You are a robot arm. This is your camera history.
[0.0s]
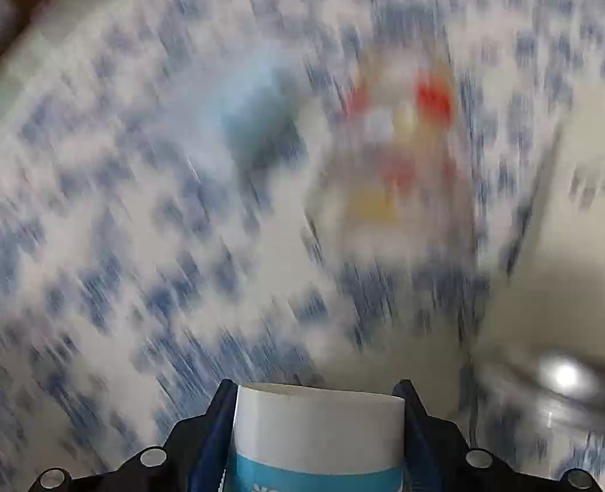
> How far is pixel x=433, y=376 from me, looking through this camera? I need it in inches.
5.6 in
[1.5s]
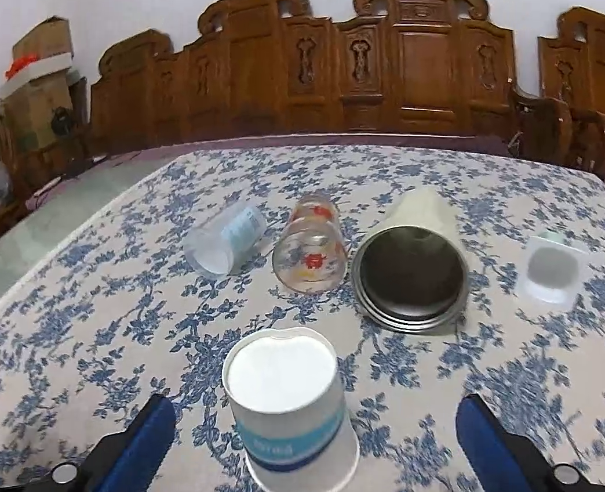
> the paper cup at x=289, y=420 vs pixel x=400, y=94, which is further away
pixel x=400, y=94
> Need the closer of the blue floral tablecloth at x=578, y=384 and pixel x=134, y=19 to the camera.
the blue floral tablecloth at x=578, y=384
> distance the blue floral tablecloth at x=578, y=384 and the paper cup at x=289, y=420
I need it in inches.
8.9 in
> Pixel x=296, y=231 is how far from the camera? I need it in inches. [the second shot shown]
12.2 in
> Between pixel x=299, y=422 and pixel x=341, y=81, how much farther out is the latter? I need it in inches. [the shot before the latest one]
5.7 in
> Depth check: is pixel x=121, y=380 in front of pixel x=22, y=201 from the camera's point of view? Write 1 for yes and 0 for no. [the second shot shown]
1
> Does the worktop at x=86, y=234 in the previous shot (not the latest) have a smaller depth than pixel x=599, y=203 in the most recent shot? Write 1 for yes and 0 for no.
1
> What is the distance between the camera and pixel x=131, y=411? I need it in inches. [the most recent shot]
8.9 in
